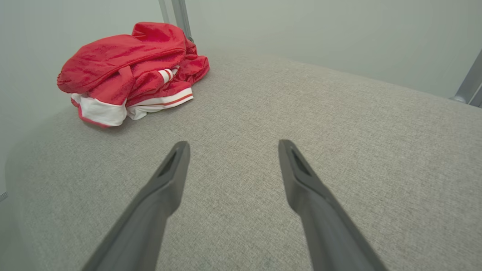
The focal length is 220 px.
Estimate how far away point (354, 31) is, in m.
0.60
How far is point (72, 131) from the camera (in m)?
0.34
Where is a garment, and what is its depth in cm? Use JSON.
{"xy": [129, 76], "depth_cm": 29.4}
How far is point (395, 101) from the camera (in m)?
0.31
